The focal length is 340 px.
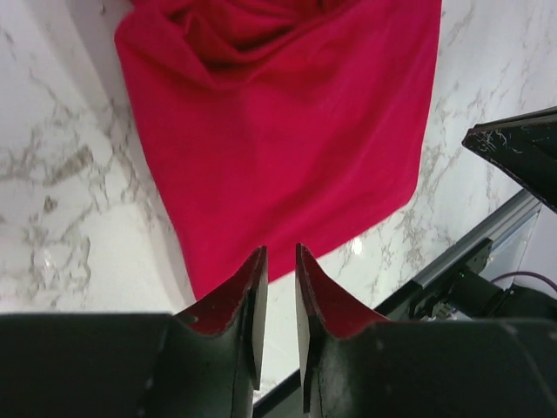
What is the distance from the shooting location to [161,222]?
20.2 centimetres

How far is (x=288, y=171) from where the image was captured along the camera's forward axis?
8.99 inches

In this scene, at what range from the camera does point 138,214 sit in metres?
0.19

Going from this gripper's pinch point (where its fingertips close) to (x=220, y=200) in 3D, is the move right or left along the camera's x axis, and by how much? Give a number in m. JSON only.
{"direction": "left", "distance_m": 0.036}

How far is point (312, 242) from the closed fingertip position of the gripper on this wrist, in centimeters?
13.0

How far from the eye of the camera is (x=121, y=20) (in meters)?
0.15

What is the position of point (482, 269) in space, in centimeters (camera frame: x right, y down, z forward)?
(34.7, 10.3, 58.9)

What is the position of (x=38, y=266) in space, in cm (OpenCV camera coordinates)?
(-12.4, 2.9, 17.2)

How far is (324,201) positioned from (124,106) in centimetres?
15.2

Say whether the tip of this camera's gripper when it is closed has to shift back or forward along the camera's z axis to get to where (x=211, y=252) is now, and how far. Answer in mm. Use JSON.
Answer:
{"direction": "forward", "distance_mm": 67}

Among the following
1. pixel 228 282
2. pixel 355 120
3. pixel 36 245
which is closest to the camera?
pixel 228 282

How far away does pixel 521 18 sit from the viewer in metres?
0.34

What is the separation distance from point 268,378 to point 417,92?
301mm

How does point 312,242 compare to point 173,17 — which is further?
point 312,242

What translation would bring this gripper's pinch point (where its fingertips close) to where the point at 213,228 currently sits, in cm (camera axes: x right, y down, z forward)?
(-4.1, -0.7, 6.2)

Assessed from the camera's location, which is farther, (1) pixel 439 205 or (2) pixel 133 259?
(1) pixel 439 205

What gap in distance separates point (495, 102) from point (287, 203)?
11.83 inches

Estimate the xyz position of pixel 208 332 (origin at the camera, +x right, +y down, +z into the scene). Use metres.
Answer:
(-0.009, 0.014, 0.040)

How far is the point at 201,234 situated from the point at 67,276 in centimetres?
7.4

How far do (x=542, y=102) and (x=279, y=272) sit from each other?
45.1 centimetres

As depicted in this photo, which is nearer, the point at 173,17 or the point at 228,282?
the point at 228,282

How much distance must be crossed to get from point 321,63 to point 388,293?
1.051 ft

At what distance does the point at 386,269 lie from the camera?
0.40 metres

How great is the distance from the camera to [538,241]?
0.71 meters

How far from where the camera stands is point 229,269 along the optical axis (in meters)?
0.23

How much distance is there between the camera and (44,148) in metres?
0.15

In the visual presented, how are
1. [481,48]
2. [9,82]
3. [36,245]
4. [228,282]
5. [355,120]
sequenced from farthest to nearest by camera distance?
[481,48] > [355,120] > [36,245] > [9,82] > [228,282]
